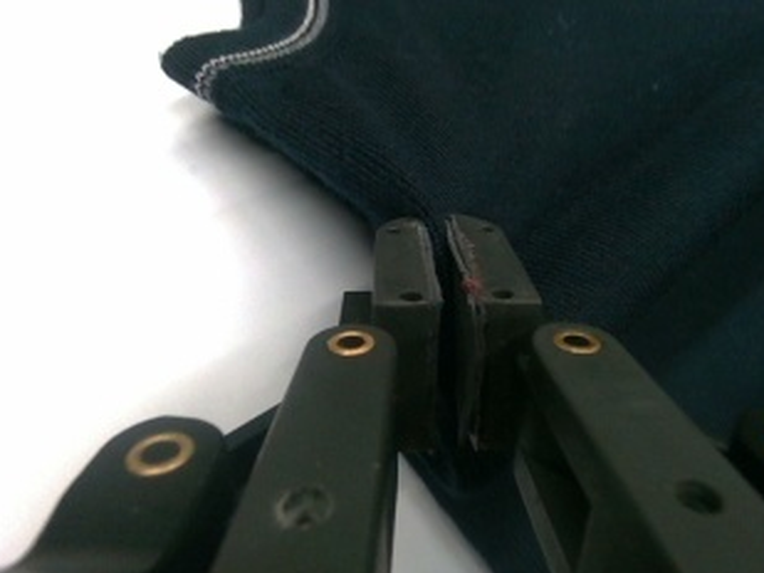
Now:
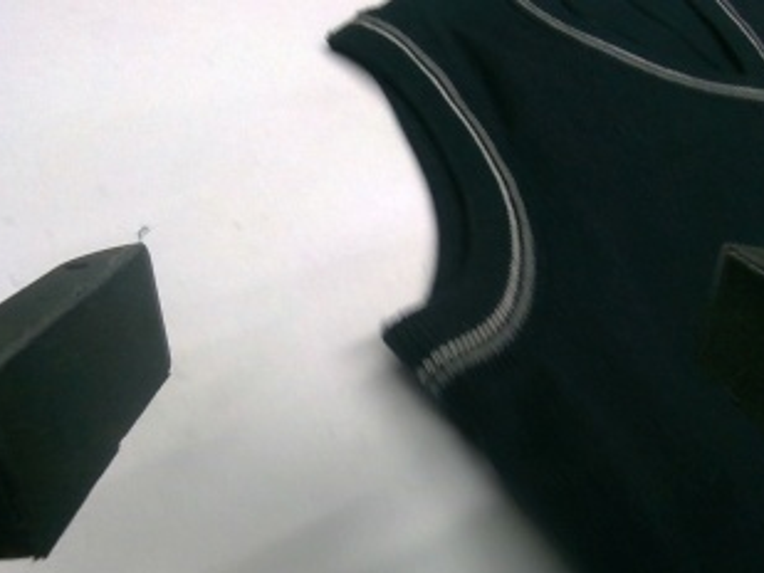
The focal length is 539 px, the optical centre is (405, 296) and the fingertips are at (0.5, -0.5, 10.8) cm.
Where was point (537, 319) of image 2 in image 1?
[319, 45]
